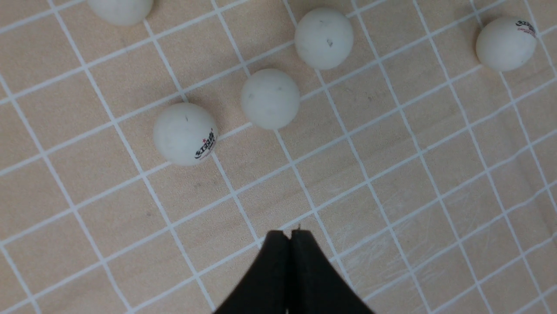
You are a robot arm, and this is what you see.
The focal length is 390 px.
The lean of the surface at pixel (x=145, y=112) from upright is 90 degrees.
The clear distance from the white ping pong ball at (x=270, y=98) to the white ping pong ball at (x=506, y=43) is 15.0 centimeters.
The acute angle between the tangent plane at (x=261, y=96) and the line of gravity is 71 degrees.
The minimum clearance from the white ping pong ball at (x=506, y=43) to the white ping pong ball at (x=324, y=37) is 10.9 centimeters.
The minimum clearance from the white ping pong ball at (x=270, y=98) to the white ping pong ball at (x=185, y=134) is 2.0 centimeters.
